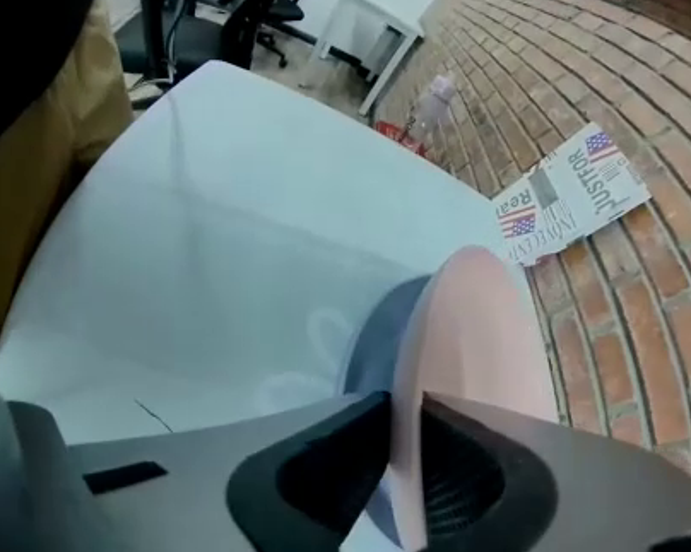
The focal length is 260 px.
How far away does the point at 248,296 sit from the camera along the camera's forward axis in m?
0.200

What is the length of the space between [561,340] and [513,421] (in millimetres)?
392

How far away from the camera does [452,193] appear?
0.402 meters

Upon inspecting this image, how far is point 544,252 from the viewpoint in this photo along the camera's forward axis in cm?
36.0

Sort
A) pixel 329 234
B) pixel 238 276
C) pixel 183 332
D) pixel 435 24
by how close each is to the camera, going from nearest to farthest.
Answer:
1. pixel 183 332
2. pixel 238 276
3. pixel 329 234
4. pixel 435 24

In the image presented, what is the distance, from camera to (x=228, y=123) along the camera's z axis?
25.9cm

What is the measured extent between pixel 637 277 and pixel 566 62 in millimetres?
552

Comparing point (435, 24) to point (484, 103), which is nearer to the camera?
point (484, 103)

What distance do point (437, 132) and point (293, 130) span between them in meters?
0.773

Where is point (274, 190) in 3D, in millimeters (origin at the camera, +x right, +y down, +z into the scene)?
(-72, -83, 251)

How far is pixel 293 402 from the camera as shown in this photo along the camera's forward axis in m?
0.180

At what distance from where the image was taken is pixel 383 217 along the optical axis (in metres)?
0.302

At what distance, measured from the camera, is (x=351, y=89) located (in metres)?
1.971

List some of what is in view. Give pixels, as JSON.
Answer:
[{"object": "pink plate", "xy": [471, 328]}, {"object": "blue plate", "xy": [368, 328]}]

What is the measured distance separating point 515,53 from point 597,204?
0.649m

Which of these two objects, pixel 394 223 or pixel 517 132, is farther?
pixel 517 132

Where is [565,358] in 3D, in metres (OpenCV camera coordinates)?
(0.341, 0.138, 0.311)

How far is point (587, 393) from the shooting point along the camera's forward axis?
0.859ft
